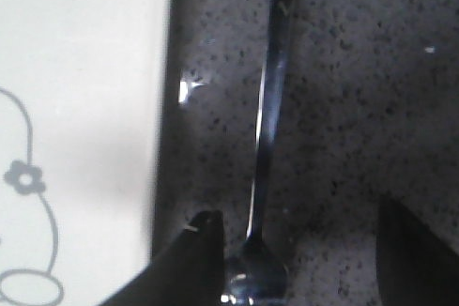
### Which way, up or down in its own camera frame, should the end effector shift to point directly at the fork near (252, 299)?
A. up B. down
B

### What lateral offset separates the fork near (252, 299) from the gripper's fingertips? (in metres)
left 0.017 m

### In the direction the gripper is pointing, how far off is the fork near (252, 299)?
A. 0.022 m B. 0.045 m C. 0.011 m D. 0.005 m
A

